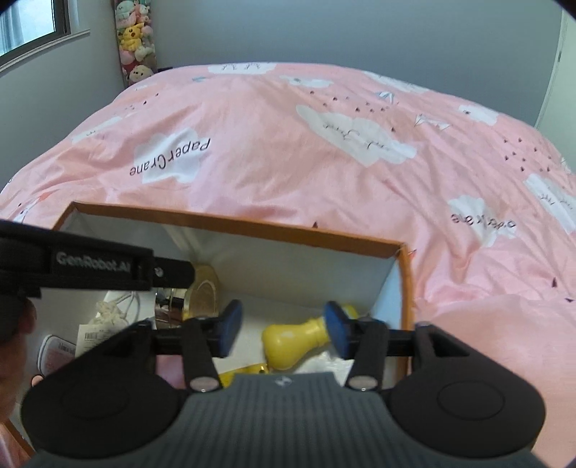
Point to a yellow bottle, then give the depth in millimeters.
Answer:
(296, 334), 206 millimeters

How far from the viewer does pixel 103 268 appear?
89 millimetres

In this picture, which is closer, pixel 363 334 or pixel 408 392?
pixel 408 392

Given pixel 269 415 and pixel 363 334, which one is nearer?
pixel 269 415

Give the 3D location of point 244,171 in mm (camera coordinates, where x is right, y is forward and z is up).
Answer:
(-55, 348, 94)

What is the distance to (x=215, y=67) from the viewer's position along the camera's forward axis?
0.861 meters

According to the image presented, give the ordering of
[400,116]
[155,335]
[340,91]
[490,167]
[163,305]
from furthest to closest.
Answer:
[340,91] > [400,116] > [490,167] > [163,305] > [155,335]

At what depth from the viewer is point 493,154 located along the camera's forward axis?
1.692 feet

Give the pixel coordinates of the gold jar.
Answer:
(203, 295)

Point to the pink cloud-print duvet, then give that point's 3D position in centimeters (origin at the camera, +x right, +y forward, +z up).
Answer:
(324, 151), at (5.8, 38.5, 13.6)

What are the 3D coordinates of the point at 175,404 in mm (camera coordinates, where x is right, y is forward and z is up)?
(-24, 47, -35)

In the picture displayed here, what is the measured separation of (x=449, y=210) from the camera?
1.206 feet

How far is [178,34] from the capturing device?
1.337 m

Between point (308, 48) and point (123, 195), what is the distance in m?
1.622

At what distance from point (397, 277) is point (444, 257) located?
19.3 cm

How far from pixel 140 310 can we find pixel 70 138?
1.944ft

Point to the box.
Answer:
(252, 230)

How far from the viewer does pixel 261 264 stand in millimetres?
205

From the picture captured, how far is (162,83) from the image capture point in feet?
2.370

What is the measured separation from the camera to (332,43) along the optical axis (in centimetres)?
136.2

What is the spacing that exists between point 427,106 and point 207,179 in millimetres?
713

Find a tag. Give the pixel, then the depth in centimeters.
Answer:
(90, 337), 20.3 centimeters
